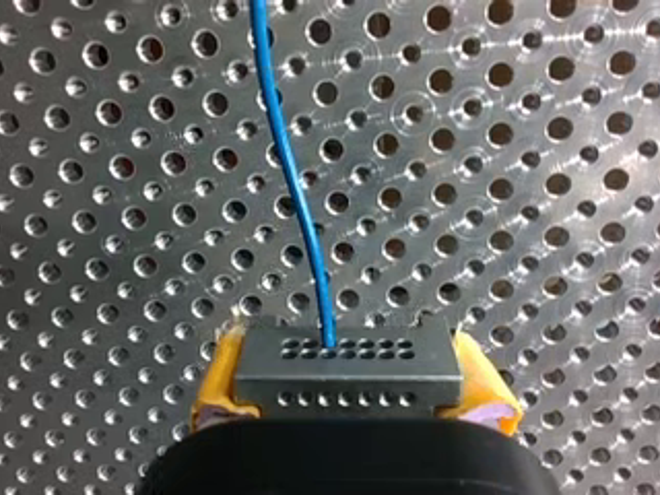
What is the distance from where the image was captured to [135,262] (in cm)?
25.1

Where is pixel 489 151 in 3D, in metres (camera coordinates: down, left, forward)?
(-0.034, -0.057, 0.223)

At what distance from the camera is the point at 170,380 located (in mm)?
268

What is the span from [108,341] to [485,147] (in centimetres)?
17.3

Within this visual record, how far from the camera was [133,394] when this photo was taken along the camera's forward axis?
0.905ft

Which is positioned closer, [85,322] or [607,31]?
[607,31]

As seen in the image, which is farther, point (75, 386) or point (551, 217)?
point (75, 386)

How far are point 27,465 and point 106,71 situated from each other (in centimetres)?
18.7

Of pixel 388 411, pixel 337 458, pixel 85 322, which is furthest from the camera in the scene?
pixel 85 322

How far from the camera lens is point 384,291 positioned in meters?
0.245

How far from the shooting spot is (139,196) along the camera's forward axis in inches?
9.48

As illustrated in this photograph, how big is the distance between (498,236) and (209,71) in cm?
12.2

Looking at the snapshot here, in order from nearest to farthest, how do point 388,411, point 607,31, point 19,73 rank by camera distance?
point 388,411
point 607,31
point 19,73

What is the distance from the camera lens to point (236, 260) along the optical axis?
248 millimetres

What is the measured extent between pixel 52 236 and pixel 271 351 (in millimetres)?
173

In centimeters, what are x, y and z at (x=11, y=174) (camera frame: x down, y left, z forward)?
(-2.8, 12.2, 24.2)

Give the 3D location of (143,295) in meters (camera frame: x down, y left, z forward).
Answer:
(0.020, 0.076, 0.255)

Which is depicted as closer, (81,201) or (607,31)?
(607,31)

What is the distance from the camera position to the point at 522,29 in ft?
0.686

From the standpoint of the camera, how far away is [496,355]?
0.250 m

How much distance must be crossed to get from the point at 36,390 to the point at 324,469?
0.806 ft

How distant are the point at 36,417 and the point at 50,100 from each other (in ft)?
0.469

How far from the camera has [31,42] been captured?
22.5 centimetres
